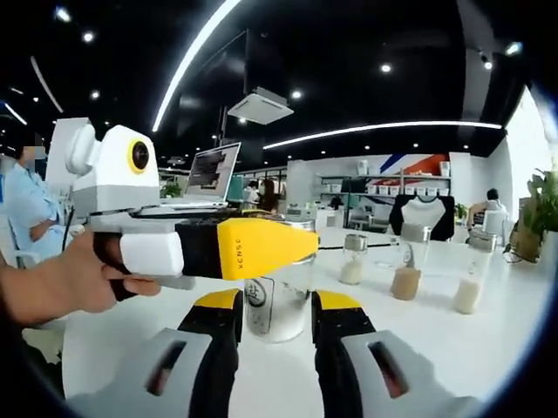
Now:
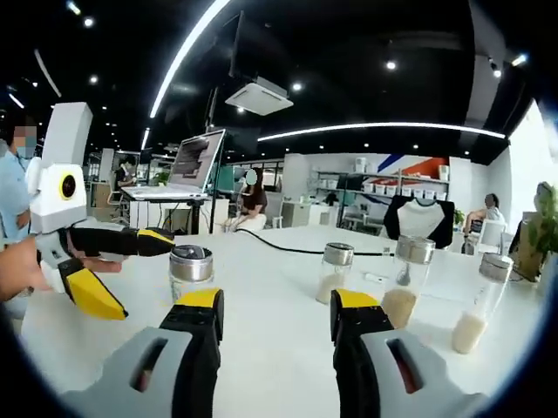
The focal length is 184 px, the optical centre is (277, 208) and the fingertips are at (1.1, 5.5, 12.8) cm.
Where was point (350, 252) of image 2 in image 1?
[365, 240]
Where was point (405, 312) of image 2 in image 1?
[413, 283]
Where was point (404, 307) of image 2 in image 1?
[411, 279]
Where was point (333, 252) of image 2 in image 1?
[350, 240]
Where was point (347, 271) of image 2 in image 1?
[363, 257]
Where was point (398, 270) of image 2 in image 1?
[403, 253]
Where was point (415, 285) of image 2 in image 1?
[418, 264]
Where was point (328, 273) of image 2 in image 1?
[347, 260]
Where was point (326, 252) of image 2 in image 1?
[344, 242]
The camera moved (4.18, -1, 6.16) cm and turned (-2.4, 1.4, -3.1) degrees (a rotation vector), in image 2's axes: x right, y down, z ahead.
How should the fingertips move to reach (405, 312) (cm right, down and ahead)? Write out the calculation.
Same point in image 1: (413, 283)
Lens distortion: too large to triangulate
Depth by eye ≈ 15.9 cm
Right of the camera ≈ 16.0 cm
Down from the camera ≈ 12.9 cm
From the fingertips = (right, down, depth) - fingertips = (16.0, 12.9, 15.9) - (1.1, 5.5, 12.8) = (14.9, 7.4, 3.1) cm
Between the fingers? no
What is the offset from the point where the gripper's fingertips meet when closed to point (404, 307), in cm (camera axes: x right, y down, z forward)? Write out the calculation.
Same point in image 1: (411, 279)
Lens distortion: too large to triangulate
Depth by eye ≈ 16.1 cm
Right of the camera ≈ 15.6 cm
Down from the camera ≈ 12.2 cm
From the fingertips = (right, down, depth) - fingertips = (15.6, 12.2, 16.1) - (1.1, 5.5, 12.8) = (14.5, 6.7, 3.3) cm
Between the fingers? no
